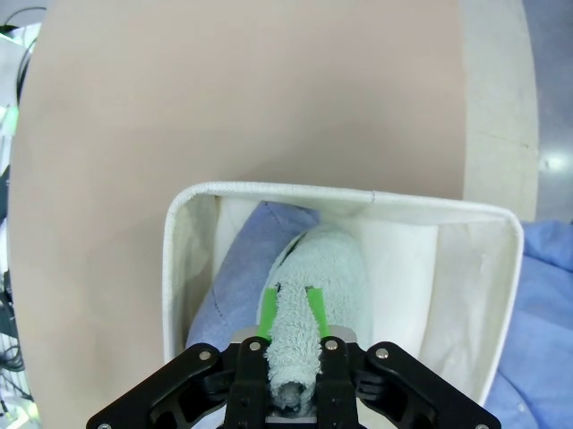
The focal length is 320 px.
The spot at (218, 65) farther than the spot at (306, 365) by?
23.8 cm
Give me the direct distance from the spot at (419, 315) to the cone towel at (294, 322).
30.1 cm
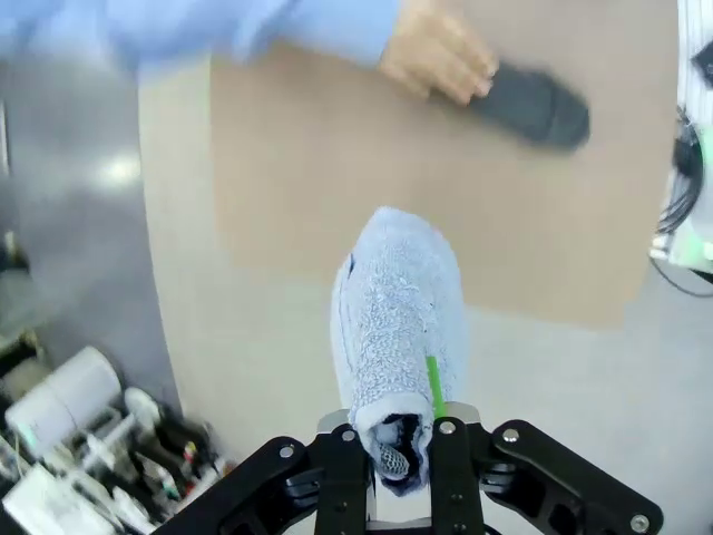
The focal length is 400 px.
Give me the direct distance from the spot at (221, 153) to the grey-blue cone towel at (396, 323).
46.8 cm
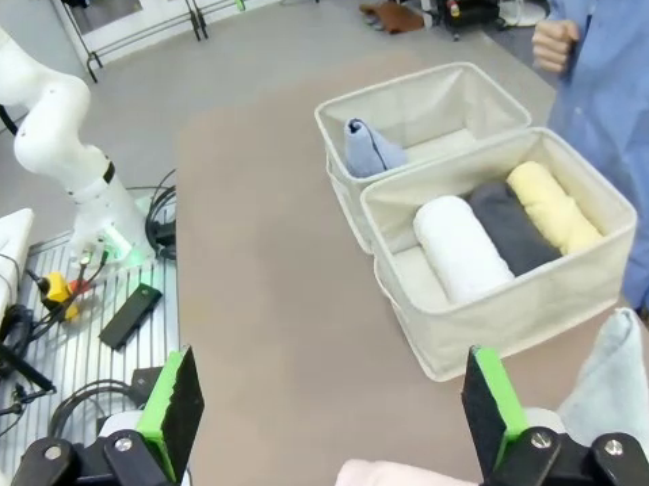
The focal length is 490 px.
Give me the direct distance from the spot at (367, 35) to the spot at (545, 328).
304.6 cm
